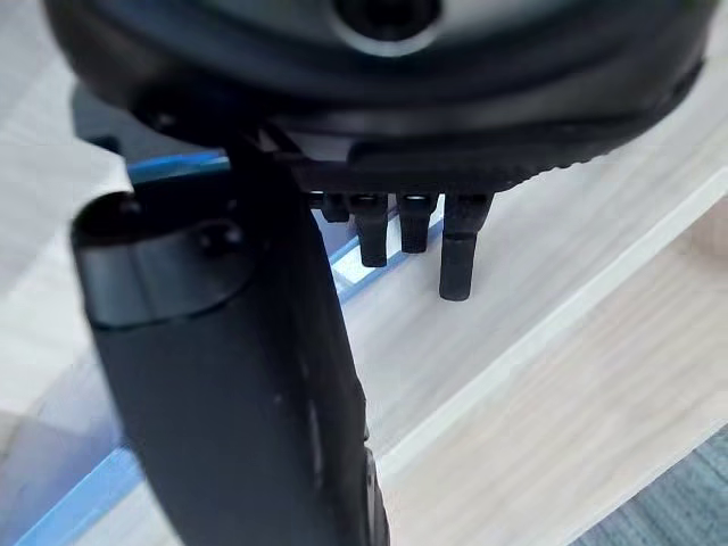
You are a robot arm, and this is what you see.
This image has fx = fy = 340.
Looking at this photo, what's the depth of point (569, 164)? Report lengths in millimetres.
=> 69 mm
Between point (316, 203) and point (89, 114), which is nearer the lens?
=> point (89, 114)
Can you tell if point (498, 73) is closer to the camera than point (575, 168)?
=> yes
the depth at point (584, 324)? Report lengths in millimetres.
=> 100 mm
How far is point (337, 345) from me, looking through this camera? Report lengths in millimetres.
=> 73 mm
